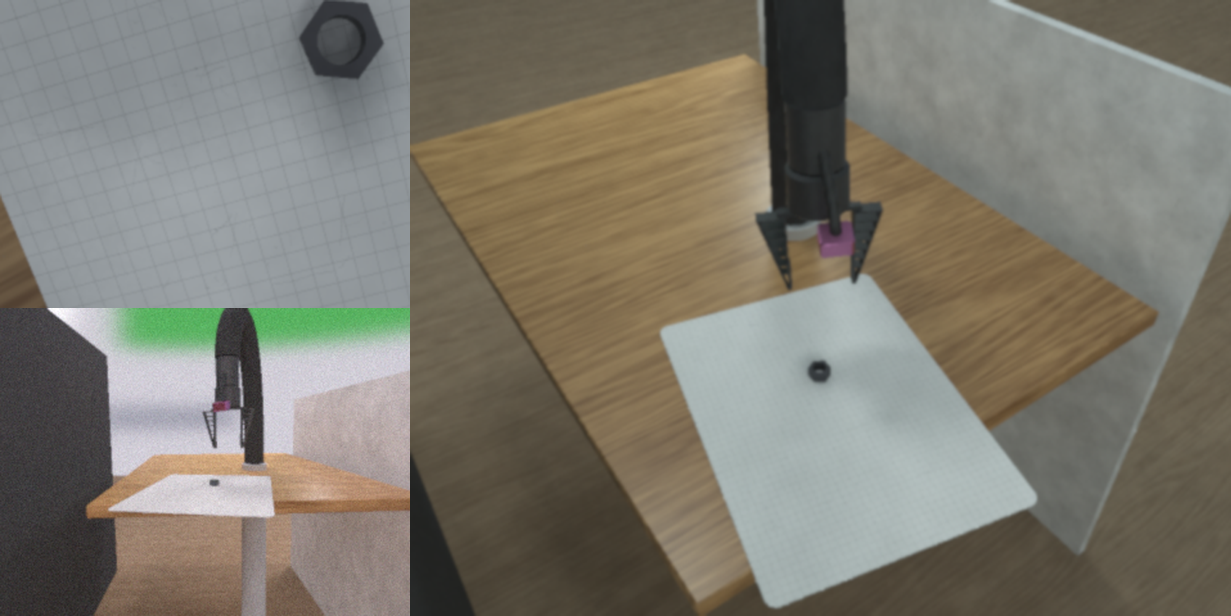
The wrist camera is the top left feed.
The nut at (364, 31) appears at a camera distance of 0.168 m.
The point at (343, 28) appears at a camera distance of 0.182 m.
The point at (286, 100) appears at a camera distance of 0.190 m.
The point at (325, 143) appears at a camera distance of 0.190 m.
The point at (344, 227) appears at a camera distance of 0.195 m.
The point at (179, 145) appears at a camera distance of 0.200 m.
